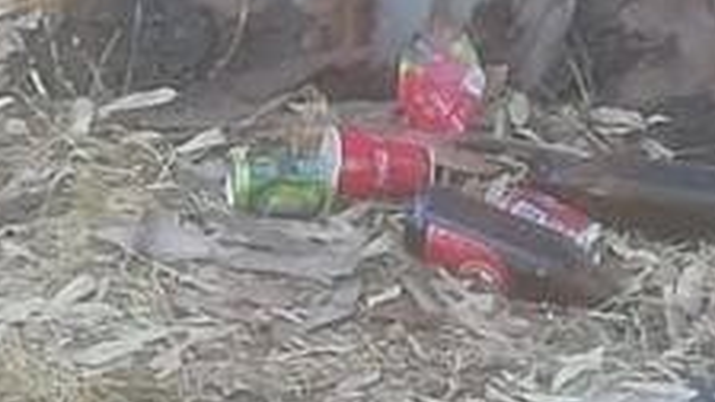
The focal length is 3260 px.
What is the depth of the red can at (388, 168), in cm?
381.2
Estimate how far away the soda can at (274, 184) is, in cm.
376.6
